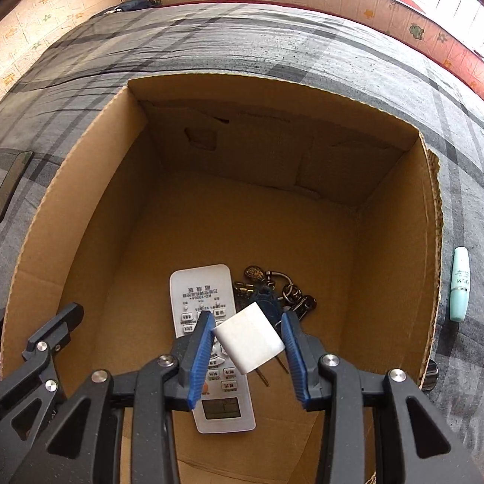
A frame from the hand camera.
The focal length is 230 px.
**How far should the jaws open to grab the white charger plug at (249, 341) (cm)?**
3

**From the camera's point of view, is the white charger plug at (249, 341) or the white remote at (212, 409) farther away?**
white remote

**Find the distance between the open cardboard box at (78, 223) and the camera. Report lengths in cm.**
12

